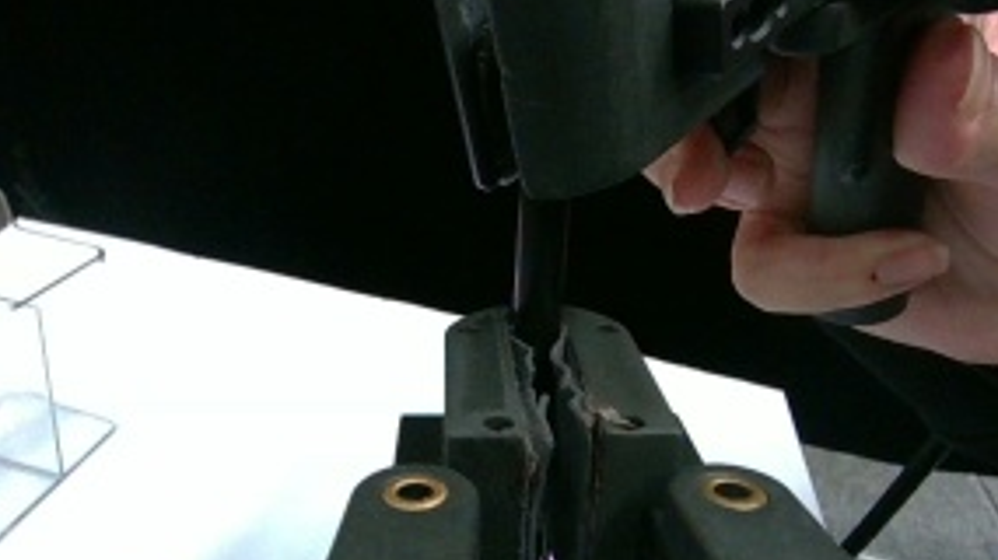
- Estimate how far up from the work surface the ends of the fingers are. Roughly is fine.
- 6 in
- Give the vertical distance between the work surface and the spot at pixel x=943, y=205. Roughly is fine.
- 7 in
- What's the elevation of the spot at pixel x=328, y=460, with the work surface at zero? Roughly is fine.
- 0 in
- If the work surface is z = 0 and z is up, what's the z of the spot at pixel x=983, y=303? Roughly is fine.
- 6 in
